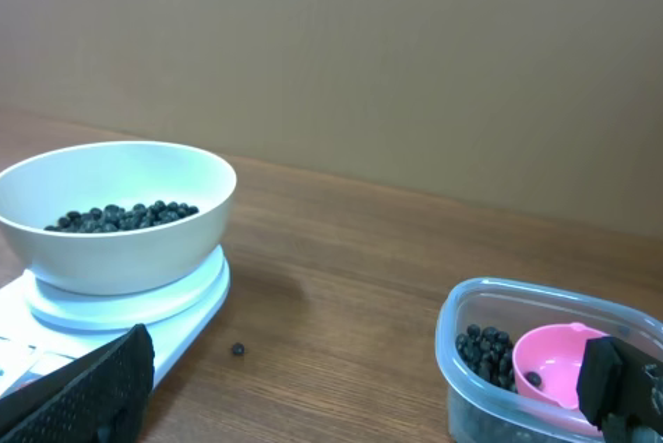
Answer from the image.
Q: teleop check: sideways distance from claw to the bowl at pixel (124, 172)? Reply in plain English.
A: The side-to-side move that centers the gripper on the bowl at pixel (124, 172) is 9.0 inches to the left.
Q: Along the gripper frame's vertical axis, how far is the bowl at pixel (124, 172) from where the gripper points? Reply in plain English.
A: The up/down offset of the bowl at pixel (124, 172) from the tool axis, in the gripper's own frame, is 3.3 inches down.
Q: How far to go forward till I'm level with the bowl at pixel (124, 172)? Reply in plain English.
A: The forward offset of the bowl at pixel (124, 172) from the gripper's fingertips along the approach axis is 12.1 inches.
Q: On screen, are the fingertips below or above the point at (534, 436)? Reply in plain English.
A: The fingertips appear above the point at (534, 436) in the frame.
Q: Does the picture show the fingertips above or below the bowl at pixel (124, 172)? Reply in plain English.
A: In the picture, the fingertips are below the bowl at pixel (124, 172).
